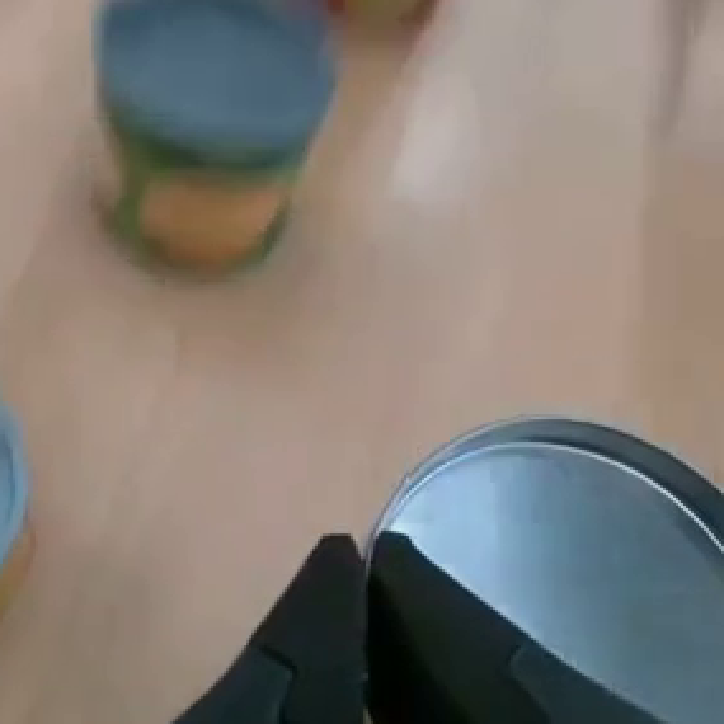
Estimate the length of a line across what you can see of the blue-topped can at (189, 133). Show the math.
Physical size ≈ 5.3 cm
Endpoints: (107, 133), (313, 133)
Apparent size = 313 − 107 = 206 px
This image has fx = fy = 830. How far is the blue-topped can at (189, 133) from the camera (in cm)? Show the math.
Depth = focal length × physical size / apparent size = 830 × 5.3 / 206 = 21.4 cm
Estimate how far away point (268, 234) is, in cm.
24.2
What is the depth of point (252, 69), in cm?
21.8
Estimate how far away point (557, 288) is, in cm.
27.9
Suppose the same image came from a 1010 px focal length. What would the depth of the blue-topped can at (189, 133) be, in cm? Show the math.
Depth = focal length × physical size / apparent size = 1010 × 5.3 / 206 = 26.0 cm
